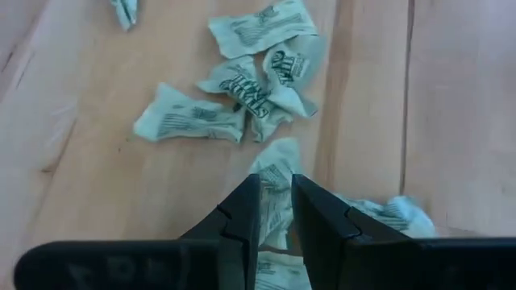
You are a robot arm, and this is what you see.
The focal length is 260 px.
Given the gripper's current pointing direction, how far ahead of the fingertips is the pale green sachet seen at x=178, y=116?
3.7 cm
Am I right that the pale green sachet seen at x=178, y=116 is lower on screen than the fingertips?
no
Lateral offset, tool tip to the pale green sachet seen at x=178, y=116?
left 5.1 cm
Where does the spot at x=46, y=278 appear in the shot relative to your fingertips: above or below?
below
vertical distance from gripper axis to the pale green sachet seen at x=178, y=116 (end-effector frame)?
up 2.1 cm
